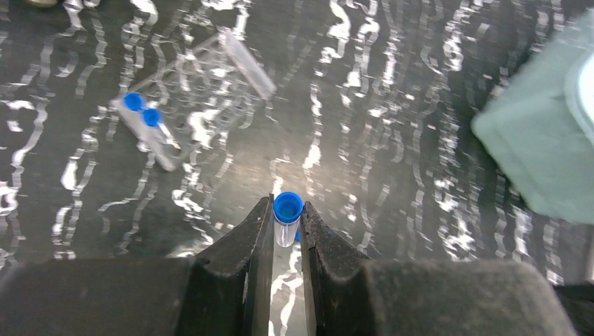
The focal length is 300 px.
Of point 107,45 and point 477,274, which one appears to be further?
point 107,45

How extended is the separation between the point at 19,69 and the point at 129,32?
0.337ft

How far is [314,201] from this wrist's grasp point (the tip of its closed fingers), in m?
0.197

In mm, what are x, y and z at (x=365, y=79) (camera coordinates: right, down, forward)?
(92, -113, 373)

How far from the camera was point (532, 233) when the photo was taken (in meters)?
0.425

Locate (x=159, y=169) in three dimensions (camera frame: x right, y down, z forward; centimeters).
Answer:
(-13.3, -0.1, 30.3)

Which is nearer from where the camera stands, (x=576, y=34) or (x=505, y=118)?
(x=505, y=118)

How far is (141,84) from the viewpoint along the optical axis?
304mm

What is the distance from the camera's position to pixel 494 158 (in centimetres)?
41.0

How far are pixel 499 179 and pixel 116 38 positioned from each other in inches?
19.67

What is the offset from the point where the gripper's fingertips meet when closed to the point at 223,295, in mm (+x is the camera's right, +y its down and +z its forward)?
(-8, 2, -103)

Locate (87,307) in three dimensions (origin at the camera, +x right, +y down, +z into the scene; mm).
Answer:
(-21, 14, 31)

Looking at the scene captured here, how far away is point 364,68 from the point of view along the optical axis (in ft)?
1.225

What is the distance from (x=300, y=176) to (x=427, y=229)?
17.9 cm

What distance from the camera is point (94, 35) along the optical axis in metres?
0.296

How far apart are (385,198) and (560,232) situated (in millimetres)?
296

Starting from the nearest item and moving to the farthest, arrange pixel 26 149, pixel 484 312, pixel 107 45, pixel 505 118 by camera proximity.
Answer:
pixel 484 312 → pixel 26 149 → pixel 107 45 → pixel 505 118

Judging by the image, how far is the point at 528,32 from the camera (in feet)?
1.488

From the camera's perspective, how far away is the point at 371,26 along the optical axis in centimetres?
38.1

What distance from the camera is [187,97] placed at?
314mm

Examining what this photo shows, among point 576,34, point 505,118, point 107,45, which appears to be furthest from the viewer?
point 576,34

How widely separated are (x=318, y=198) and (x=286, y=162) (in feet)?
0.182

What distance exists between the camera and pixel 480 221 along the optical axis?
402mm

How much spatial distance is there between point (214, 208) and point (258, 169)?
0.062 m

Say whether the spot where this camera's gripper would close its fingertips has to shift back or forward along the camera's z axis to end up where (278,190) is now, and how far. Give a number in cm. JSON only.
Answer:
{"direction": "forward", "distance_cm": 18.4}

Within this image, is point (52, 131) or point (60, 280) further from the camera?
point (52, 131)

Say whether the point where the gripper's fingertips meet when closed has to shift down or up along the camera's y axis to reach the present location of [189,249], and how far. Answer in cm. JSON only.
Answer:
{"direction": "down", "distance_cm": 6.1}
